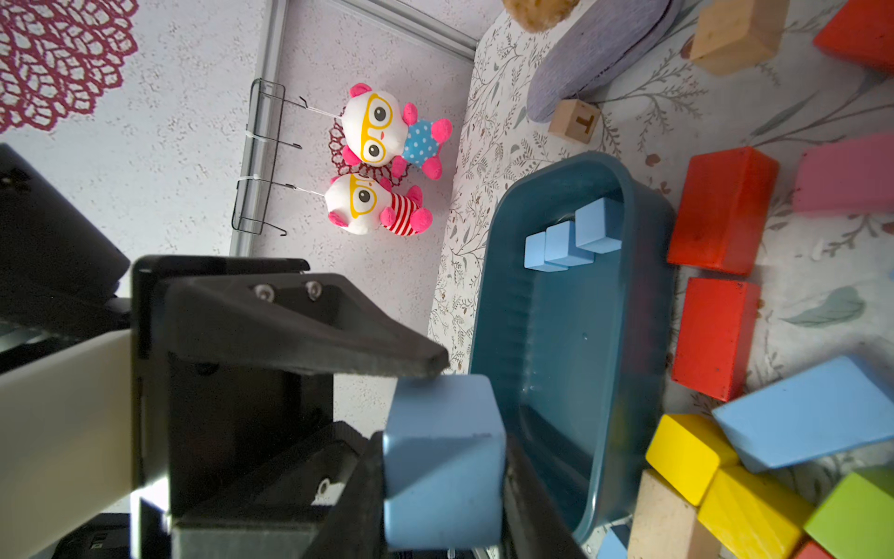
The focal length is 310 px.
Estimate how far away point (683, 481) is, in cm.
16.5
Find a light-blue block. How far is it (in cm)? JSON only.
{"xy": [445, 433], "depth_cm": 7.4}
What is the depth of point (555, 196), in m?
0.29
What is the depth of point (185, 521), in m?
0.09
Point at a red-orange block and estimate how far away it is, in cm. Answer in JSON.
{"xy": [731, 179], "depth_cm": 16.5}
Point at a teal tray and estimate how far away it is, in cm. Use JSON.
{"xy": [569, 344], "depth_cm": 28.7}
